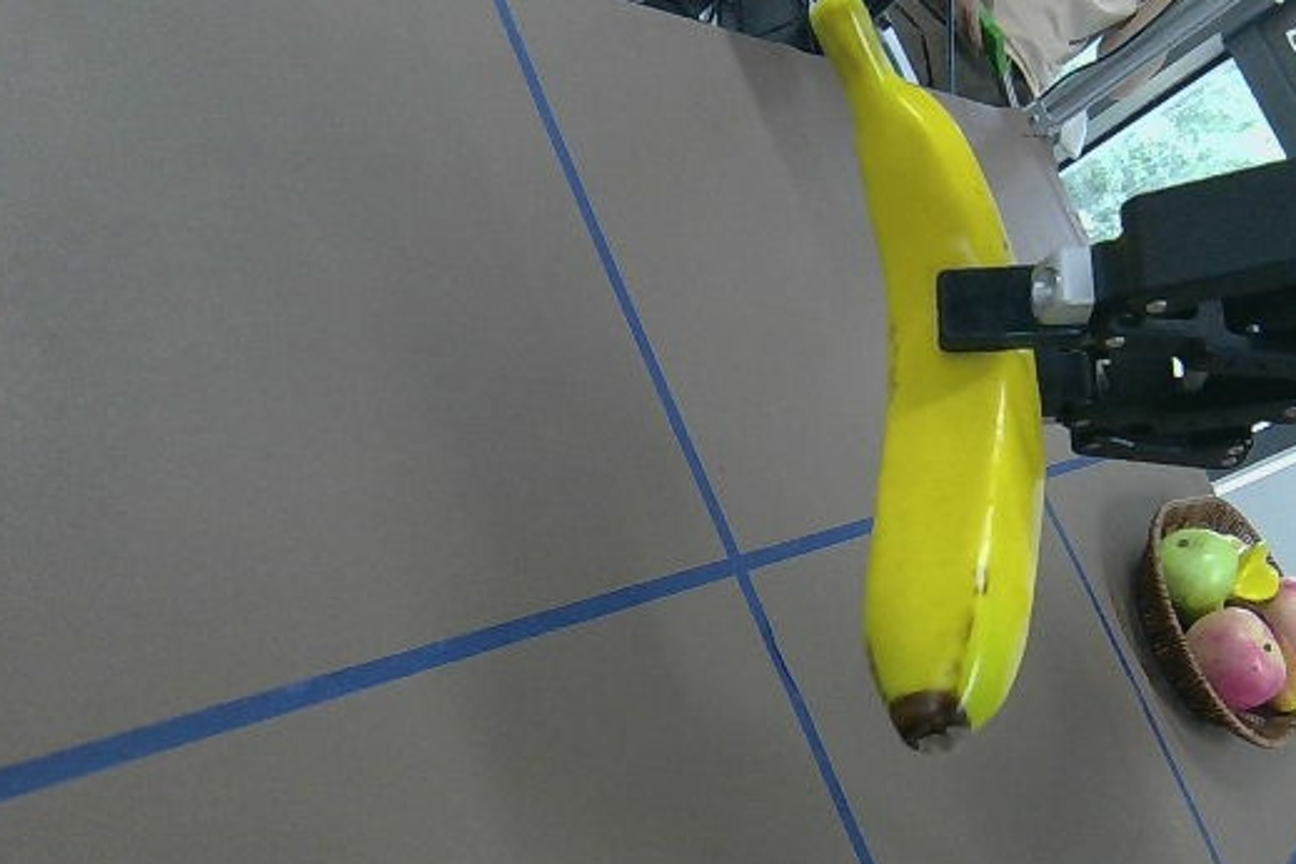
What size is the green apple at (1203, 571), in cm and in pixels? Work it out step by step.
Real span ≈ 7.6 cm
Opposite edges: (1192, 526), (1213, 611)
Span in pixels = √((1213 − 1192)² + (611 − 526)²) = 88 px
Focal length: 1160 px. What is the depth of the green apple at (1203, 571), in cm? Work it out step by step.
Distance = focal length × real span ÷ span in pixels = 1160 × 7.6 ÷ 88 = 100.2 cm
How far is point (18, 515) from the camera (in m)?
0.389
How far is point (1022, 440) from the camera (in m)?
0.312
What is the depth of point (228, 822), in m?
0.398
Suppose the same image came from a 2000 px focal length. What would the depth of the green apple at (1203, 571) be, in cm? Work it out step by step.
Distance = focal length × real span ÷ span in pixels = 2000 × 7.6 ÷ 88 = 172.7 cm
